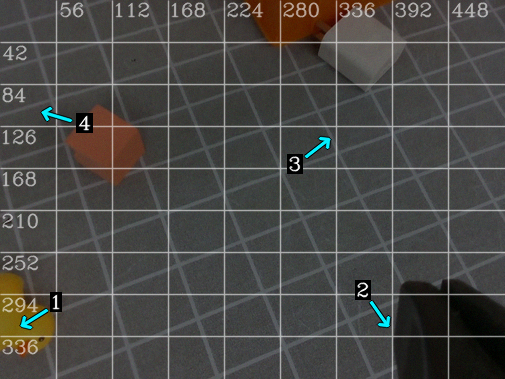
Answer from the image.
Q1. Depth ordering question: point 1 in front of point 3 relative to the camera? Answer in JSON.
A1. {"estimate": true}

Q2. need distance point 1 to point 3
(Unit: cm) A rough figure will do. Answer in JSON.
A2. {"estimate_cm": 27}

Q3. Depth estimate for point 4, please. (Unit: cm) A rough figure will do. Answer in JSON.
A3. {"estimate_cm": 38}

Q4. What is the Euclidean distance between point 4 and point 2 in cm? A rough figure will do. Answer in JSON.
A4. {"estimate_cm": 31}

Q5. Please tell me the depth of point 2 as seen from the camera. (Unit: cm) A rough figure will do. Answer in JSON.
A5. {"estimate_cm": 35}

